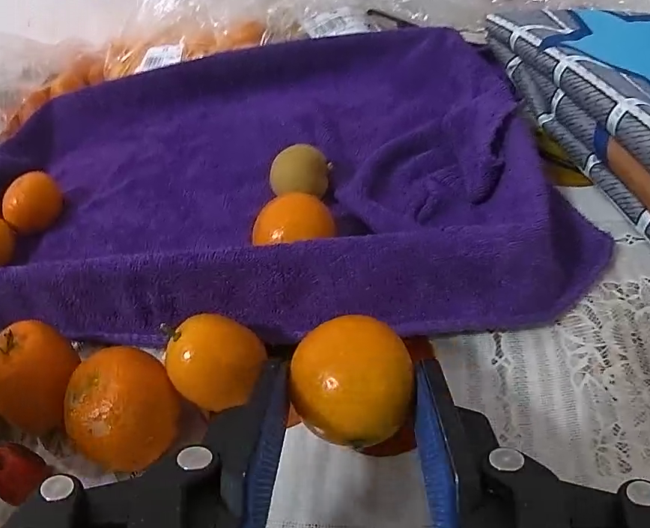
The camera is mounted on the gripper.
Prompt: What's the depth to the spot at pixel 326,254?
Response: 14.3cm

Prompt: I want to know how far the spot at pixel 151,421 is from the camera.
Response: 12.8cm

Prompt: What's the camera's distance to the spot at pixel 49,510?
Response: 6.0cm

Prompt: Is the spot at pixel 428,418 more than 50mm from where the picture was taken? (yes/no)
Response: yes

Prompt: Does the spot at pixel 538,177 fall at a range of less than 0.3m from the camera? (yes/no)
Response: yes

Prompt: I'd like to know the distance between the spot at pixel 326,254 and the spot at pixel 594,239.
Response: 11.1cm

